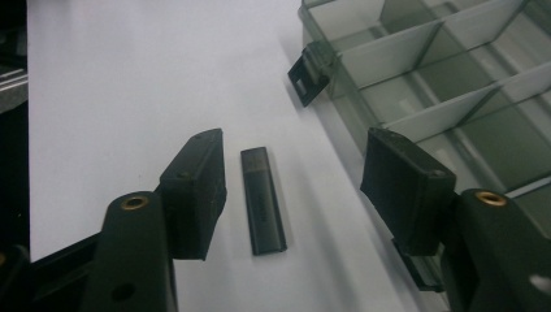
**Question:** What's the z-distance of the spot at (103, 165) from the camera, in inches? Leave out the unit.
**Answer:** 7.1

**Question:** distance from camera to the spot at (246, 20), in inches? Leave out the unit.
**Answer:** 8.8

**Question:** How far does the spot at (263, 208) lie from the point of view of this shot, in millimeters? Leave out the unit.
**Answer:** 154

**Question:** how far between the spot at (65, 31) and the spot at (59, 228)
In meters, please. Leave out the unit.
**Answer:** 0.167

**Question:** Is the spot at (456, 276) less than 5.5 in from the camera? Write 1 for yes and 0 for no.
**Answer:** 1

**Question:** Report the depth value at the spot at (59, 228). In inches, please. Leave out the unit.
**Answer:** 6.5

